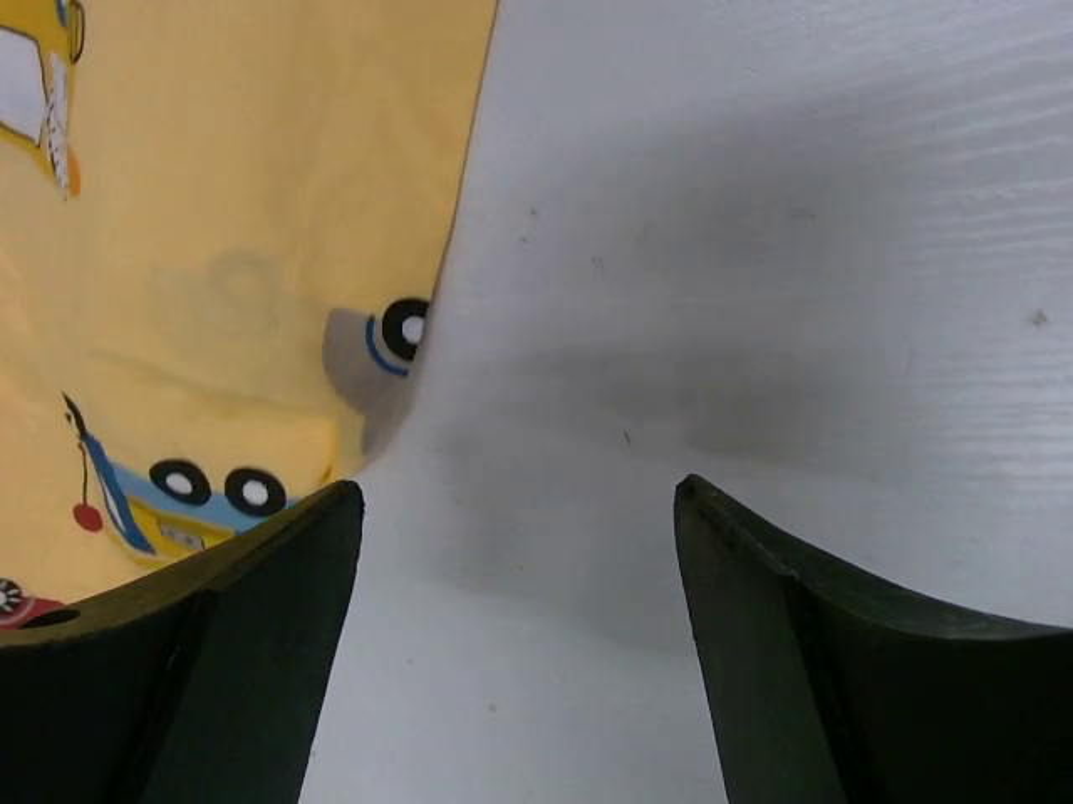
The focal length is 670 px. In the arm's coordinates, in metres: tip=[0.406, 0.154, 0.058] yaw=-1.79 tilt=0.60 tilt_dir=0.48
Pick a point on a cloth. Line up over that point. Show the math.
Cloth: at (232, 171)
Spot straight below the gripper: (560, 443)
Error right in the picture: about -0.088 m
Error up in the picture: about 0.065 m
Picture right, in the arm's axes = (cos(yaw), sin(yaw)) = (cos(-1.79), sin(-1.79)) = (-0.217, -0.976)
Picture up, in the arm's axes = (-sin(yaw), cos(yaw)) = (0.976, -0.217)
Move = error right * picture right + error up * picture up = -0.088 * (-0.217, -0.976) + 0.065 * (0.976, -0.217) = (0.083, 0.072) m
Goal = tip + move = (0.406, 0.154) + (0.083, 0.072) = (0.489, 0.226) m
Length of the move = sqrt(0.083^2 + 0.072^2) = 0.110 m
Lined up before moving (within 0.02 m)? 0.110 >= 0.02, so no
